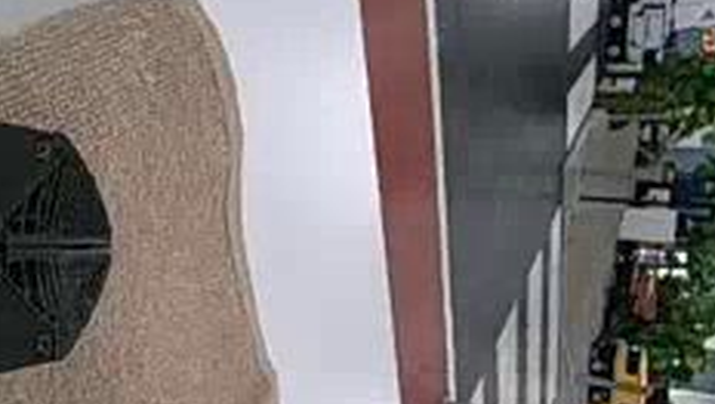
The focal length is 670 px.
The real-world distance between the spot at (158, 180) and the spot at (460, 69) is approximately 3.3 m.
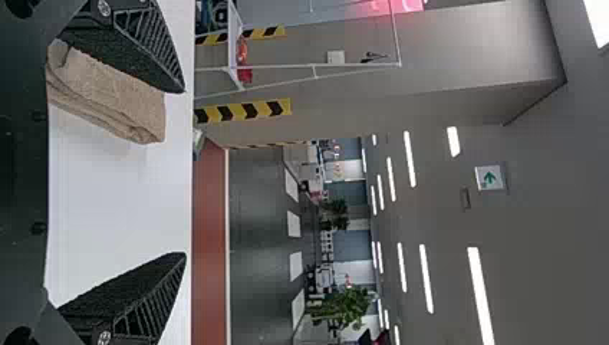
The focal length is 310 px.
The real-world distance between the spot at (425, 42) and the spot at (448, 111) is approximately 0.6 m.
